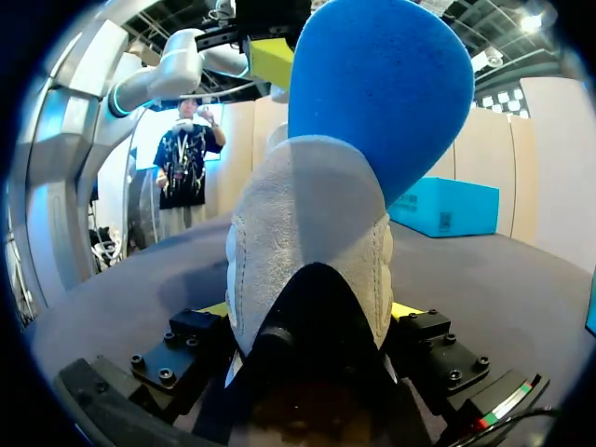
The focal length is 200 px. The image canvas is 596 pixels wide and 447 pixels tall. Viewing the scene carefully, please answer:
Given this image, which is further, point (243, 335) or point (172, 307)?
point (172, 307)

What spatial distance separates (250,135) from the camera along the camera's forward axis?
6.092 feet

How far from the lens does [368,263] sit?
71 mm

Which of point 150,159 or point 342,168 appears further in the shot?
point 150,159

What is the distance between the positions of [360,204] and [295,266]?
3.3cm

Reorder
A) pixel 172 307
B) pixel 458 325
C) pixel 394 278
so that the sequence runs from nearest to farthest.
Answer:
pixel 458 325
pixel 172 307
pixel 394 278

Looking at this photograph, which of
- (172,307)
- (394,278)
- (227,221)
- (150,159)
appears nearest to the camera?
(172,307)

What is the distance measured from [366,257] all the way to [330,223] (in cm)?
1.9

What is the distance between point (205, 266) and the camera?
9.88 inches

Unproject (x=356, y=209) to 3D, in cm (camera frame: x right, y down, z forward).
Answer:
(1.7, -0.7, 7.1)

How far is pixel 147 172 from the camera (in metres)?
1.636

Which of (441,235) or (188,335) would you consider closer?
(188,335)

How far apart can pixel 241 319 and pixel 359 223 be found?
58 millimetres

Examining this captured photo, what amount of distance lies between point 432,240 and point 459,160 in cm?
183.8

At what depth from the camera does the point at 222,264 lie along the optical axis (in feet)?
0.873

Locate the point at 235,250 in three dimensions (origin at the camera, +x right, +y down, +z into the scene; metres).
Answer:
(-0.029, 0.008, 0.071)

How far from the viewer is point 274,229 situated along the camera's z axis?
6.8 centimetres

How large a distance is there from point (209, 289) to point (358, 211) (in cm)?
19.4

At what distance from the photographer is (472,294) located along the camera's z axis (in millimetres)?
159

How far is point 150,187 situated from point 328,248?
2.517 meters

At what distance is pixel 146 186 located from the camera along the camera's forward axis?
1.669 m

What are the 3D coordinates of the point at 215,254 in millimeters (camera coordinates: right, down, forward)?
(-162, 44, 304)

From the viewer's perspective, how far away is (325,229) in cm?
6.8
